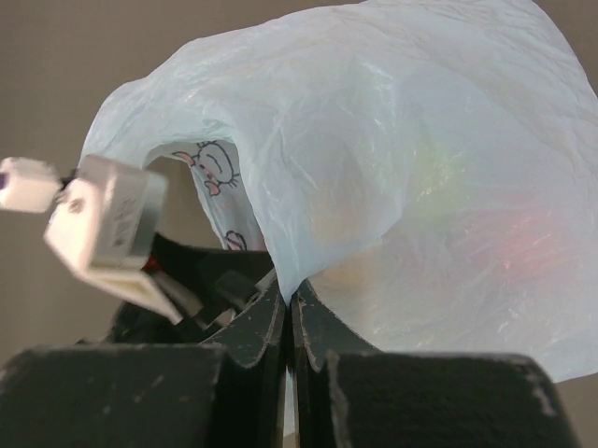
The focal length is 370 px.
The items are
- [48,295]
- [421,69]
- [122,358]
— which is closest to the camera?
[122,358]

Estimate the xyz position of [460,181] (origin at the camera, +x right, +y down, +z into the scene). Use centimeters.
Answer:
(13.5, -4.1, 31.2)

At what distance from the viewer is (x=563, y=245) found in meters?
0.303

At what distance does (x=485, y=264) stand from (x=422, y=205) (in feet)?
0.236

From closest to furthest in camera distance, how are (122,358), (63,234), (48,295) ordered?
(122,358) < (63,234) < (48,295)

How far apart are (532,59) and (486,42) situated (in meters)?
0.042

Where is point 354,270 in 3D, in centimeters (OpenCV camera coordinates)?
(4.8, 3.4, 31.8)

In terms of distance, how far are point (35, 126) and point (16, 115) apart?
1.33 inches

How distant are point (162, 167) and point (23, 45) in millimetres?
255

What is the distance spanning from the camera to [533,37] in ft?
1.025

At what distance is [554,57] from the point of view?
312mm

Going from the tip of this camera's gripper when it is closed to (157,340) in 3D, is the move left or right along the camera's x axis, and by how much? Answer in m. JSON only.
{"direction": "left", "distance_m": 0.068}

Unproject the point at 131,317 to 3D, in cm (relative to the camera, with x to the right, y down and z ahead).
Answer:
(-8.7, 4.5, 19.5)

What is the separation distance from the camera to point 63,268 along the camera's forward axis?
432 millimetres

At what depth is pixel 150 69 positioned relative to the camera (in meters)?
0.425

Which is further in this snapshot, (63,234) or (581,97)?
(581,97)

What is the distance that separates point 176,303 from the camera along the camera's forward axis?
19.0 centimetres

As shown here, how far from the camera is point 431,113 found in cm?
29.8

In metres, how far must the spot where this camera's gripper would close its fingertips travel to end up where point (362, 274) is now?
0.180

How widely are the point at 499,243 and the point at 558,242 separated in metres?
0.045

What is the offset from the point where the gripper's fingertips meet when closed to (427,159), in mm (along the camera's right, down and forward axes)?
(110, -79, 159)

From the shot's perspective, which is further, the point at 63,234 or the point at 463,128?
the point at 463,128

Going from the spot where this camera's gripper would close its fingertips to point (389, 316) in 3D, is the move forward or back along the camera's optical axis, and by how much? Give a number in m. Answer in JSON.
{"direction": "forward", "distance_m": 0.169}

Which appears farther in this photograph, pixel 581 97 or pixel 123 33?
pixel 123 33

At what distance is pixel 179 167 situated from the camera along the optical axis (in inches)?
16.13

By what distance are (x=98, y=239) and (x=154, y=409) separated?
0.462ft

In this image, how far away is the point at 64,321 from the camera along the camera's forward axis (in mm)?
427
